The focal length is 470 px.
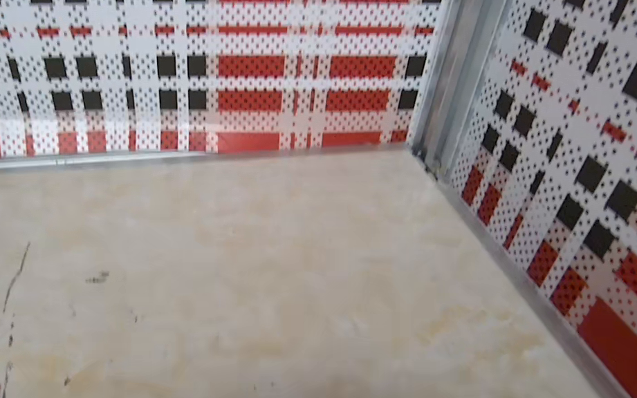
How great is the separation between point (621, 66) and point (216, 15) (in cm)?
31.4

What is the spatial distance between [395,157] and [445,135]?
0.235 feet

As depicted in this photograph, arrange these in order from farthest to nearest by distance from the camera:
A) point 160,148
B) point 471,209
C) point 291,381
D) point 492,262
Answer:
point 471,209 → point 160,148 → point 492,262 → point 291,381

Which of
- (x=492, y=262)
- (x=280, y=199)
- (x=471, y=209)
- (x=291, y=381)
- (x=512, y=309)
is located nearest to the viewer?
(x=291, y=381)

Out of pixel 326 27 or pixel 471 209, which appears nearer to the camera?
pixel 326 27

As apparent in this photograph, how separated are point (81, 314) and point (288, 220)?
0.613 feet

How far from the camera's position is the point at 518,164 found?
1.555ft

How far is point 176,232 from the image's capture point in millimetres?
380

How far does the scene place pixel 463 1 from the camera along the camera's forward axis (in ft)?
1.607

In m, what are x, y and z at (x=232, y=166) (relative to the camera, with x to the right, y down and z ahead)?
(-0.090, -0.030, 0.467)

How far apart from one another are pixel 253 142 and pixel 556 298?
12.07 inches

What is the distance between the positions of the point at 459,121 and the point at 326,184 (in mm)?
168

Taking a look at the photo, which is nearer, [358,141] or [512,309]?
[512,309]

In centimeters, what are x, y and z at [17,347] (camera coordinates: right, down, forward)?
(-19.5, 9.1, 26.5)

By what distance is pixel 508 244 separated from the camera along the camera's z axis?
48.8 centimetres

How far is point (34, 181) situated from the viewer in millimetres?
414

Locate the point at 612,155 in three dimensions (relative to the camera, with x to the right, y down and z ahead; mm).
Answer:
(200, -27, 387)

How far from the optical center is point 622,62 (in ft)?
1.241

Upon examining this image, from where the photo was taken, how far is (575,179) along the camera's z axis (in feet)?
1.369

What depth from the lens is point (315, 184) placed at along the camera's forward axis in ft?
1.505

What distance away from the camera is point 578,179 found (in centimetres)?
41.4

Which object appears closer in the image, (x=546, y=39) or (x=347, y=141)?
(x=546, y=39)

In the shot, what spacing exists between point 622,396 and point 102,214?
418 millimetres
